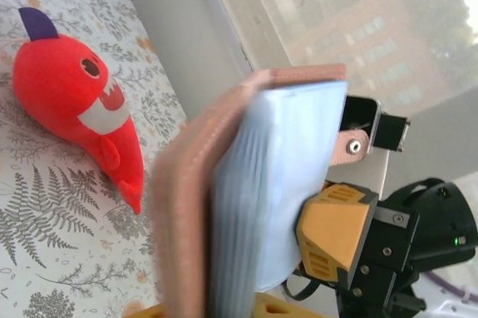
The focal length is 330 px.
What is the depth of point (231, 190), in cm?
6.1
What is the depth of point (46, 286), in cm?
31.1
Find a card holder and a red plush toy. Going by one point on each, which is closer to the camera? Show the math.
Card holder: pixel (192, 206), depth ≈ 5.7 cm
Red plush toy: pixel (84, 90), depth ≈ 32.8 cm
Compare the depths: 5.7 < 32.8
Closer: card holder
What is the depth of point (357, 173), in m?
0.23
